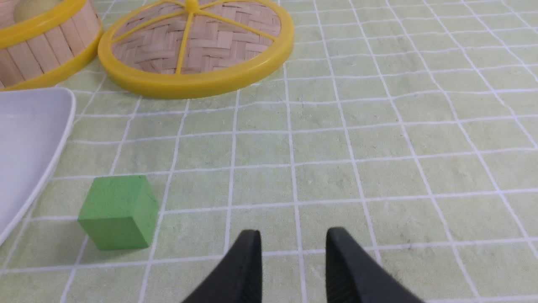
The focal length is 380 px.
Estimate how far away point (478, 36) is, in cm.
43.5
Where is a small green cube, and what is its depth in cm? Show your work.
Position in the image: (117, 212)
Edges: (79, 214), (158, 211)
Size in the image = √((158 − 79)² + (214 − 211)²) = 79 px
True size ≈ 5.2 cm
Distance from the camera = focal length × true size / size in the image = 380 × 5.2 / 79 = 25.0 cm
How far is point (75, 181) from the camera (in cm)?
30.3
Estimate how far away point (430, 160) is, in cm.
30.1
